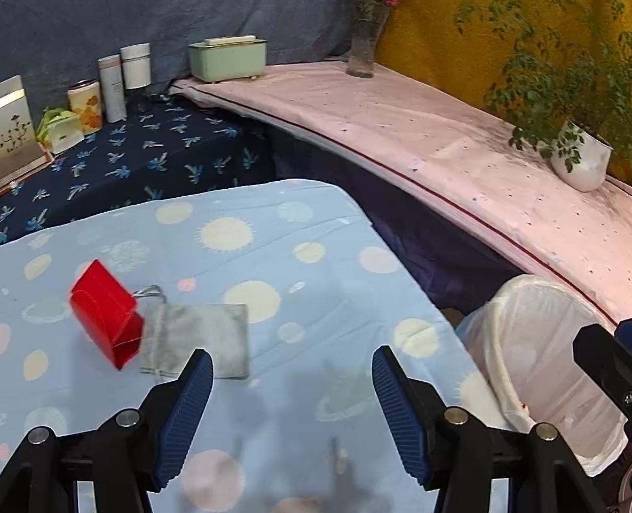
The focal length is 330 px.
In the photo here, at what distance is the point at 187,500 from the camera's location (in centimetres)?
17.0

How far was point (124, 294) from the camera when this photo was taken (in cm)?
24.1

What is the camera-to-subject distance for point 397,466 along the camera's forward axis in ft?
0.680

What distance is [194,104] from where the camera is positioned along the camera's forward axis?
82.9cm

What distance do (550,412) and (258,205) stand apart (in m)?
0.533

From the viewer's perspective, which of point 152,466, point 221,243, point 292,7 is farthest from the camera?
point 292,7

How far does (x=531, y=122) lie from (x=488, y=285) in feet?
1.155

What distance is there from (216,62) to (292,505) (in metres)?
0.894

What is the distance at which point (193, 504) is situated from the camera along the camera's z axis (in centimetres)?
16.9

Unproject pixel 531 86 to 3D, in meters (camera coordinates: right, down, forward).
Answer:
(0.449, -0.349, 0.497)

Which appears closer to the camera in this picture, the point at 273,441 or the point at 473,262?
the point at 273,441

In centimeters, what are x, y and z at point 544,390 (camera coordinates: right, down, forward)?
(36.2, 20.2, 38.9)

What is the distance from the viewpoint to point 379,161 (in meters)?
0.499

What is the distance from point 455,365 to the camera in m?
0.277

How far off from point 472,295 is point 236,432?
0.617 metres

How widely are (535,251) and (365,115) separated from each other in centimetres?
44.6

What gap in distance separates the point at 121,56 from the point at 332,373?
91.3 cm

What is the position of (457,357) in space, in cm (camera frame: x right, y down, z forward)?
(13.8, 9.5, 28.4)

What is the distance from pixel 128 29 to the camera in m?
0.611

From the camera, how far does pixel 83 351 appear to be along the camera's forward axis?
0.782 feet

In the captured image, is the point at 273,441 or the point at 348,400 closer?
the point at 273,441

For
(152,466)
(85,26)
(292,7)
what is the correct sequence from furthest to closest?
(292,7), (85,26), (152,466)

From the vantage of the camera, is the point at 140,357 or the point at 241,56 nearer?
the point at 140,357
